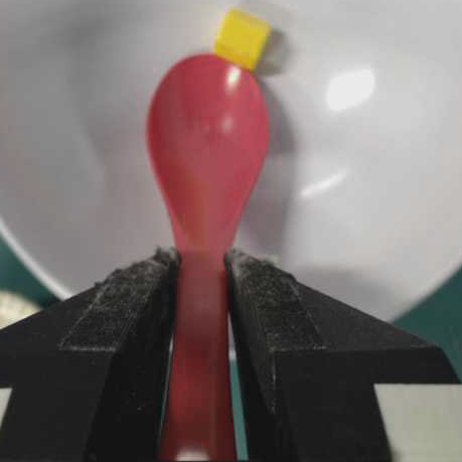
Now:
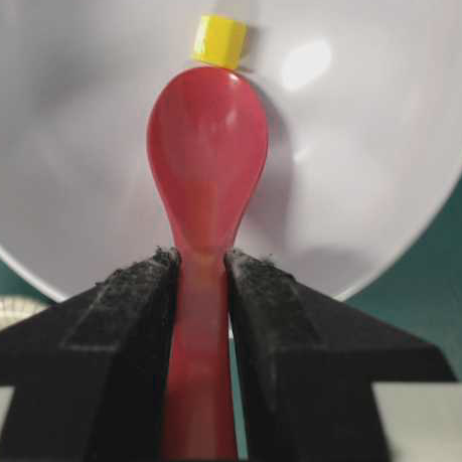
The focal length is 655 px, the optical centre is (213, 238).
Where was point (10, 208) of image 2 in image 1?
[26, 193]
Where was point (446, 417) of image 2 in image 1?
on the gripper
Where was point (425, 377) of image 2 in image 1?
on the gripper
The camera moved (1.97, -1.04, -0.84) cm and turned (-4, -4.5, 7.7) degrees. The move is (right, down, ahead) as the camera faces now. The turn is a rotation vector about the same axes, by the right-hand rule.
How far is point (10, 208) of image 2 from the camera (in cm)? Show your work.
In image 1: (26, 193)
Lens distortion: small
Corrected for the turn = (26, 193) rotated by (4, 4.5, -7.7) degrees = (72, 170)
Disparity in x = 72 − 10 = 62 px
Pixels from centre = 72 − 213 = -141 px
Depth = (focal length × move right − pixels from centre × move ahead) / disparity = (655 × 1.97 − (-141) × (-0.84)) / 62 = (1290.35 − 118.44) / 62 = 1171.91 / 62 = 18.9 cm
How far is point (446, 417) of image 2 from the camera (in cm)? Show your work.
In image 1: it moves with the camera, so can't triangulate
Depth ≈ 7.6 cm
